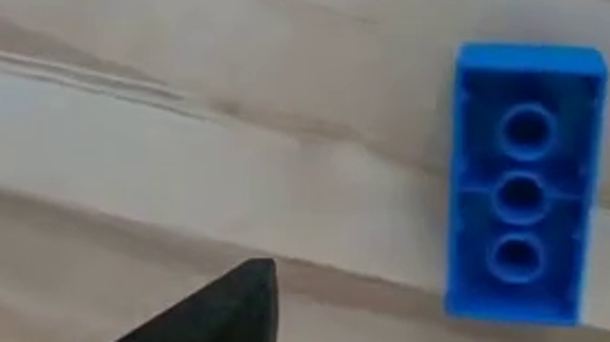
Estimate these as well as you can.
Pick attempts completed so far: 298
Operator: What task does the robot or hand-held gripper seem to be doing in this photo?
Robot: Reaching to pick up a toy brick
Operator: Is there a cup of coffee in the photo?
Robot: No
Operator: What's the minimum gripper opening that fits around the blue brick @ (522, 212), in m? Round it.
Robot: 0.03 m
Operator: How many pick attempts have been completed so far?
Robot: 298 pick attempts
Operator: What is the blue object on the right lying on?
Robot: A pale surface with wood-like grain
